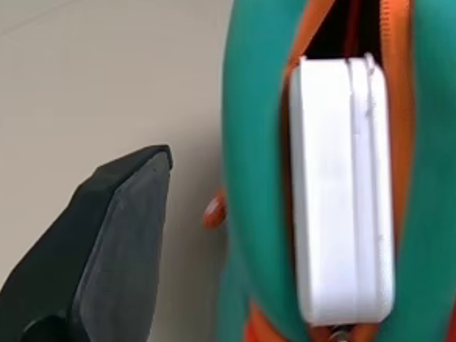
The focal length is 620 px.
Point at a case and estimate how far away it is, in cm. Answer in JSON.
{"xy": [342, 191], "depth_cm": 18.7}
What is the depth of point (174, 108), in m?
0.510
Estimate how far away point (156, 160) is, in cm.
11.7
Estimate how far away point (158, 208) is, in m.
0.115
